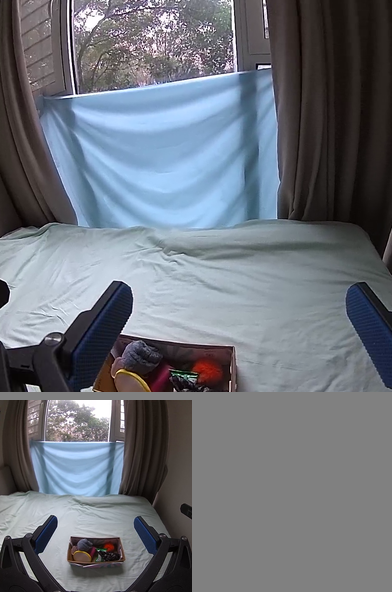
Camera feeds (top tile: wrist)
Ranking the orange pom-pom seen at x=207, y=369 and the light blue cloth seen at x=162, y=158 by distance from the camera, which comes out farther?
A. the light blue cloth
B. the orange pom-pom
A
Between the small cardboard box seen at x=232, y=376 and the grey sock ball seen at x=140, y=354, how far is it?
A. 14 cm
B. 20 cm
B
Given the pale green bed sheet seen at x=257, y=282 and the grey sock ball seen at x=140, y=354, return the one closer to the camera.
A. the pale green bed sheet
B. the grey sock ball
B
